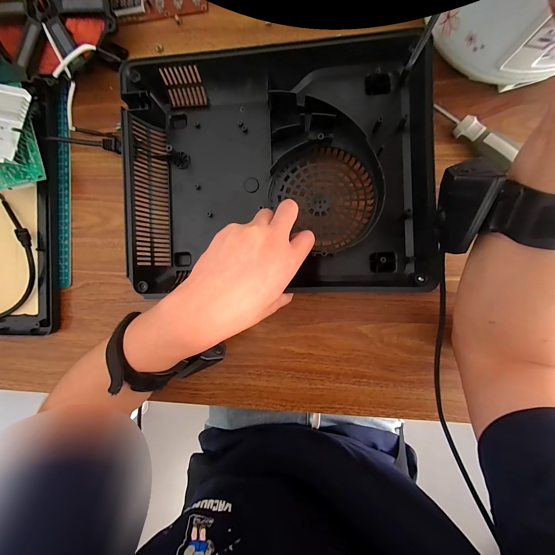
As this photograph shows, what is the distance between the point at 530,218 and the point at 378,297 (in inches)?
6.34

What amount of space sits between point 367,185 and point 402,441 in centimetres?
44.8

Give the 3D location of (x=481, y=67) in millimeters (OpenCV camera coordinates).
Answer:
(219, -225, 262)

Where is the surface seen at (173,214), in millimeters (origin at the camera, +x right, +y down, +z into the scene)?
(-136, -82, 319)

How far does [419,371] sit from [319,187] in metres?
0.26

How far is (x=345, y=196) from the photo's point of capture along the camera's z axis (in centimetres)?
30.0

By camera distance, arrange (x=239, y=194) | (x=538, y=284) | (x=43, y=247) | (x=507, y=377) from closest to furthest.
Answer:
(x=538, y=284) < (x=507, y=377) < (x=239, y=194) < (x=43, y=247)

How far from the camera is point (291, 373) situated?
31.9 centimetres

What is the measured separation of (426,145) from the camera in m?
0.26

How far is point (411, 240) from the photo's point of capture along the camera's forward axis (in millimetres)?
277

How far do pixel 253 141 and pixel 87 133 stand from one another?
0.792ft

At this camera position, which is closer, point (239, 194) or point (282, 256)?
point (282, 256)

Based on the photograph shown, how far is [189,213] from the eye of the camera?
31.6 cm

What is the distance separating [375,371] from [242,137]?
0.34 meters

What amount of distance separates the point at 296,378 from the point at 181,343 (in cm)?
17.9

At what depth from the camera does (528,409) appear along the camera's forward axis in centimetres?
18.3

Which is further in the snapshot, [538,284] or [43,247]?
[43,247]

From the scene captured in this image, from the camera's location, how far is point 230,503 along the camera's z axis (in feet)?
0.79

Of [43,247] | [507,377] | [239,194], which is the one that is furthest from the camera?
[43,247]

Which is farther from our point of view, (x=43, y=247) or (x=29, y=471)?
(x=43, y=247)

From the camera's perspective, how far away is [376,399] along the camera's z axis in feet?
1.02

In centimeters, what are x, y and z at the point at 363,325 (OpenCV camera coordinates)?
(10.8, 6.1, 31.0)

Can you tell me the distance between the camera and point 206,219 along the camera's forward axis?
315 millimetres
